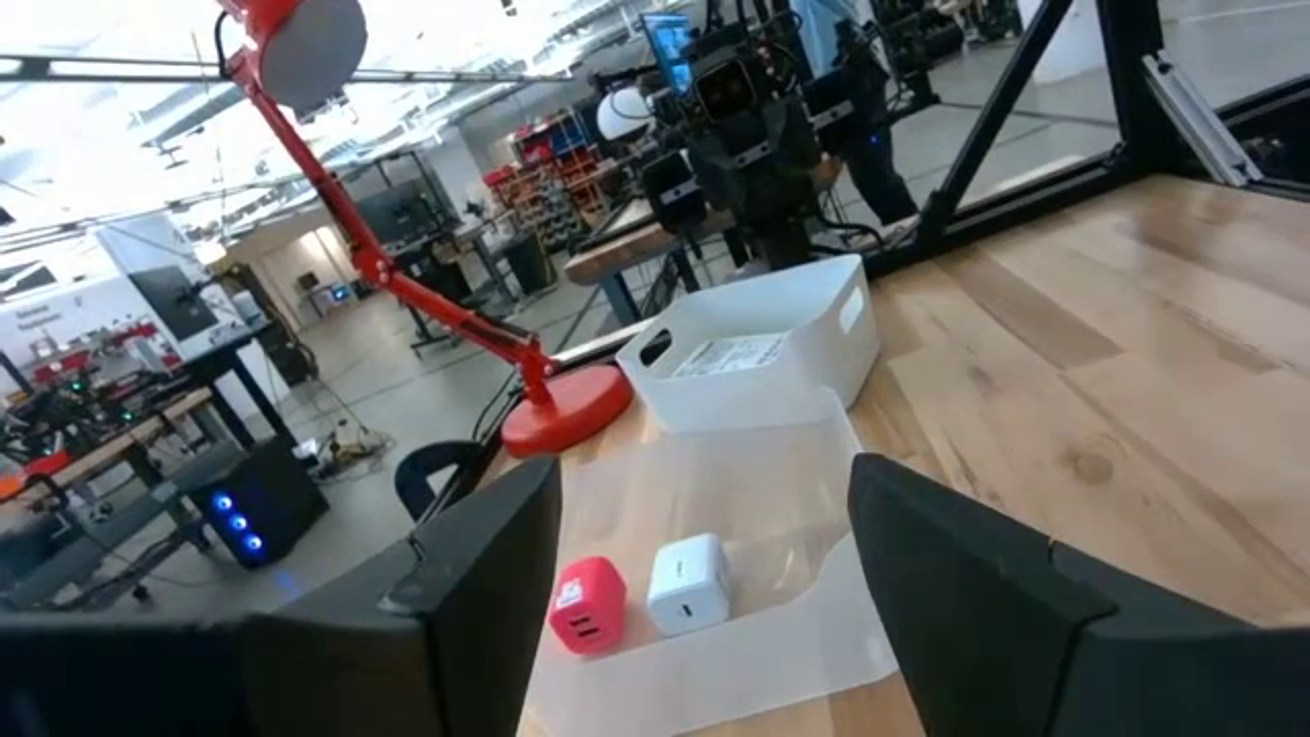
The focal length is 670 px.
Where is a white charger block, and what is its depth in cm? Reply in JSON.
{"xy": [688, 574], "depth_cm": 34.5}
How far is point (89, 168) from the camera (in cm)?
380.8
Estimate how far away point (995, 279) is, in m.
0.583
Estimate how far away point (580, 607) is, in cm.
35.9
